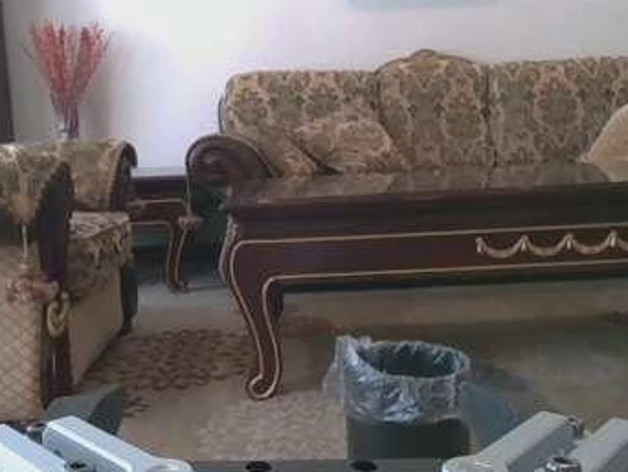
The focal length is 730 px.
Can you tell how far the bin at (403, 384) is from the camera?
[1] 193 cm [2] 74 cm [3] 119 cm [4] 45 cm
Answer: 3
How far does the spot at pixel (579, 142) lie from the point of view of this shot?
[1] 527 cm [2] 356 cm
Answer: 2
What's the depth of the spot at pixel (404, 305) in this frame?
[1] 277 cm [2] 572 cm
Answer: 1
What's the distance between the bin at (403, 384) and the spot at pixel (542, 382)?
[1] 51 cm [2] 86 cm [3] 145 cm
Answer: 2
